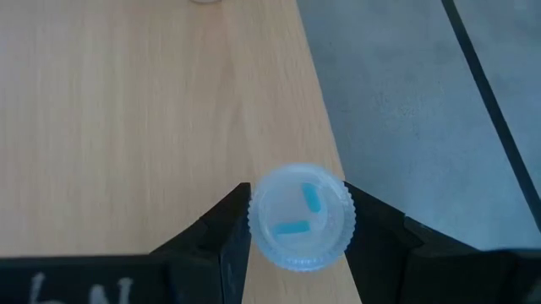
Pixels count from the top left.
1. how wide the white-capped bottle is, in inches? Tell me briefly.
Maybe 1.2 inches.
